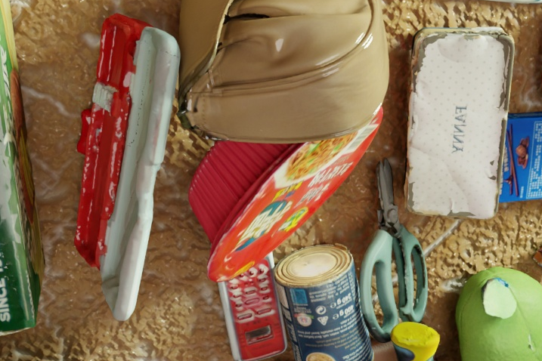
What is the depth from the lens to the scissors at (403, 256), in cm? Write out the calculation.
Opposite edges: (384, 158), (383, 342)
Physical size across the line of sight ≈ 17.1 cm
Size in the image = √((384 - 383)² + (342 - 158)²) = 184 px
Focal length ≈ 690 px
Distance from the camera = focal length × physical size / size in the image = 690 × 17.1 / 184 = 64.1 cm
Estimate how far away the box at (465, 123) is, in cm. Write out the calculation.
Opposite edges: (464, 28), (453, 217)
Physical size across the line of sight ≈ 16.9 cm
Size in the image = √((464 - 453)² + (217 - 28)²) = 189 px
Distance from the camera = focal length × physical size / size in the image = 690 × 16.9 / 189 = 61.7 cm
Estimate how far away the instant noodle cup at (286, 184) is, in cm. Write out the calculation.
Opposite edges: (190, 184), (368, 146)
Physical size across the line of sight ≈ 14.7 cm
Size in the image = √((368 - 190)² + (184 - 146)²) = 182 px
Distance from the camera = focal length × physical size / size in the image = 690 × 14.7 / 182 = 55.7 cm
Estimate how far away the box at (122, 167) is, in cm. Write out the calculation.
Opposite edges: (162, 29), (112, 312)
Physical size across the line of sight ≈ 21.4 cm
Size in the image = √((162 - 112)² + (312 - 29)²) = 287 px
Distance from the camera = focal length × physical size / size in the image = 690 × 21.4 / 287 = 51.4 cm
